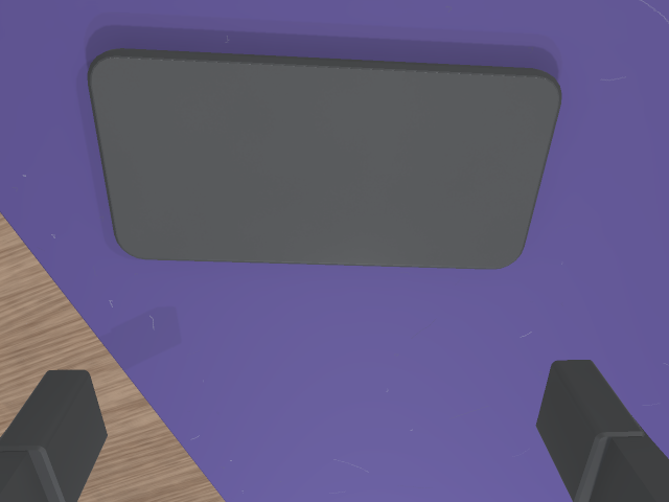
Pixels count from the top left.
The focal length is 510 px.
Of pixel <594, 332> and the phone at <320, 158>, which has the smaller depth?
A: pixel <594, 332>
B: the phone at <320, 158>
B
Give the depth of pixel <559, 49> relative to the camera.
A: 0.310 m
B: 0.172 m
B
Please report the distance between the lens and pixel <352, 53>.
A: 0.098 m
B: 0.171 m
B
How much farther than pixel <43, 13> is pixel <148, 322> from the camera?
A: 0.130 m
B: 0.087 m
C: 0.194 m
D: 0.058 m
D
Pixel <389, 13> is how far from the camera?
A: 0.084 m
B: 0.642 m
C: 0.326 m
D: 0.165 m
D
